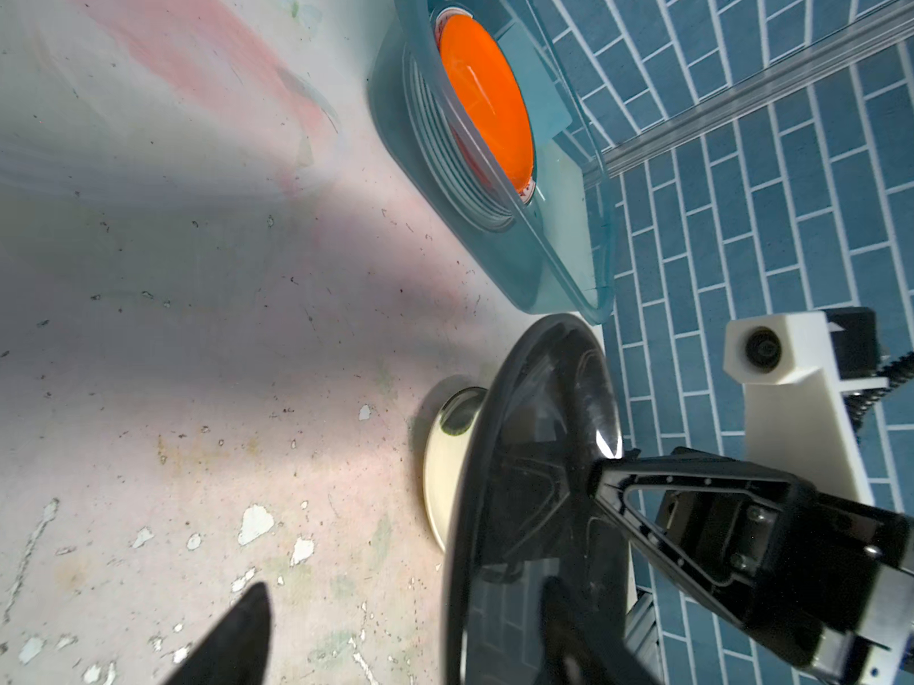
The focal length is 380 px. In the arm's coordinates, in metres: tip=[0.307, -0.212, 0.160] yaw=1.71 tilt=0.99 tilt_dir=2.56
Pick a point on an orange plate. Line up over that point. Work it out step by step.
Orange plate: at (478, 69)
Spot straight below the gripper: (193, 531)
Gap right in the picture ≈ 0.200 m
Gap up in the picture ≈ 0.384 m
Picture right, in the arm's axes = (cos(yaw), sin(yaw)) = (cos(1.71), sin(1.71)) = (-0.139, 0.990)
Picture up, in the arm's axes = (-sin(yaw), cos(yaw)) = (-0.990, -0.139)
Move = gap right × picture right + gap up × picture up = 0.200 × (-0.139, 0.990) + 0.384 × (-0.990, -0.139) = (-0.408, 0.145) m
New position = tip + move = (0.307, -0.212) + (-0.408, 0.145) = (-0.101, -0.067) m
Length of the move = √((-0.408)² + 0.145²) = 0.433 m
Lined up to begin with (within 0.02 m)? 0.433 ≥ 0.02, so no
